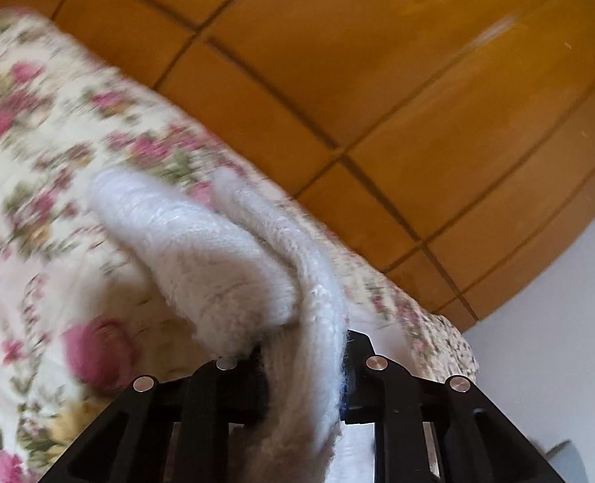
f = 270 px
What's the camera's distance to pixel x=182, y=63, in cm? Maybe 43.0 centimetres.
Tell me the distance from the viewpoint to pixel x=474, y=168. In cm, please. It's roughly 61.0 centimetres from the lens.
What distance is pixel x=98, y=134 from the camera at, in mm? The depth is 240 millimetres.
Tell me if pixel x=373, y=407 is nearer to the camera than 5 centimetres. no
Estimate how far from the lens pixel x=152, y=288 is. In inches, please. Pixel x=152, y=288 sits about 7.9 inches away.
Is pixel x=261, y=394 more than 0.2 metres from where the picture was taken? no
